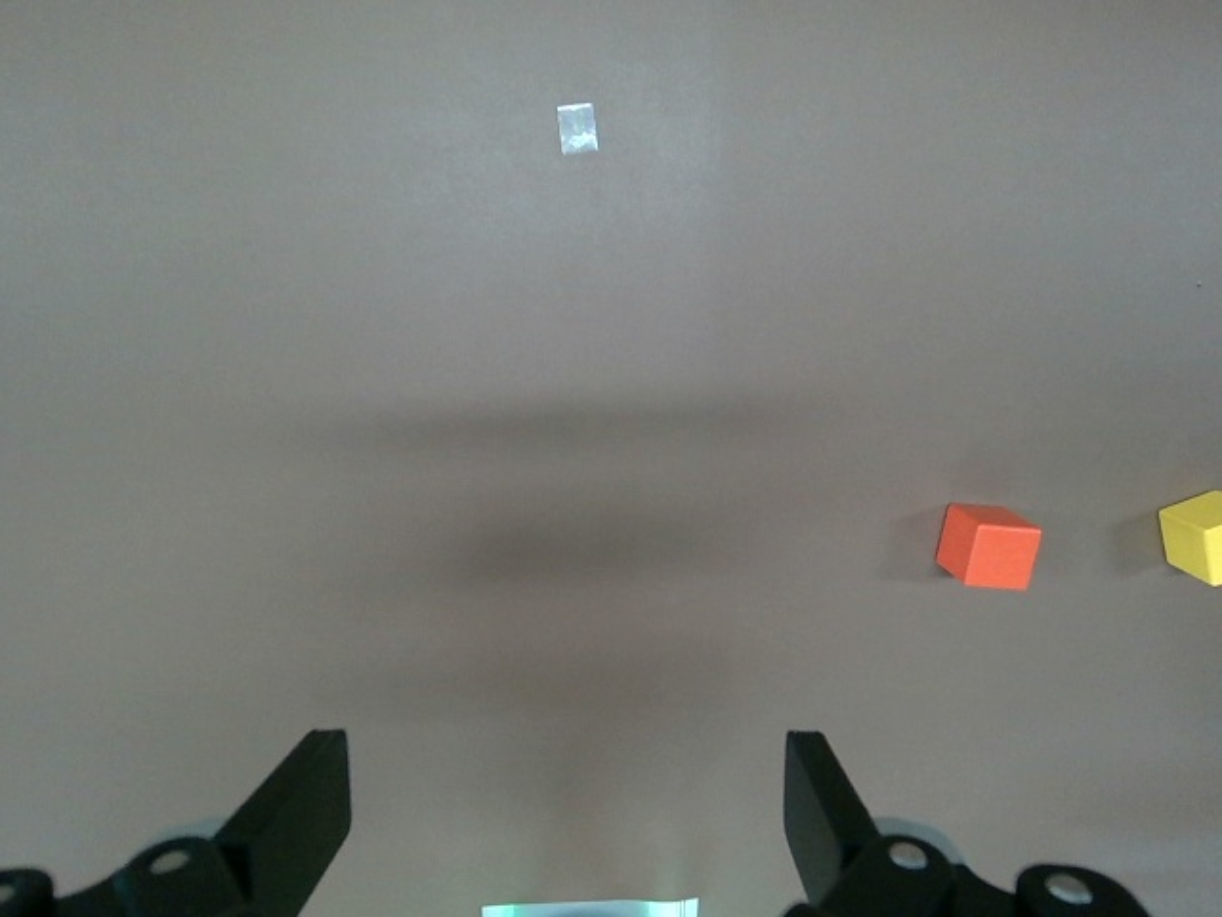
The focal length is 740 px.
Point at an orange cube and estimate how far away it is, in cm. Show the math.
Position in the image: (988, 547)
Edges: (978, 588), (997, 506)
Size in pixels = √((997 − 978)² + (588 − 506)²) = 84 px
Actual size ≈ 6.6 cm
Depth = focal length × actual size / size in pixels = 740 × 6.6 / 84 = 58.1 cm
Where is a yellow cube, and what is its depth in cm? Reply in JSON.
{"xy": [1194, 535], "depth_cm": 56.1}
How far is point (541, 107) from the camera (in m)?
0.482
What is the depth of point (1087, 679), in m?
0.629
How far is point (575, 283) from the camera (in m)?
0.515
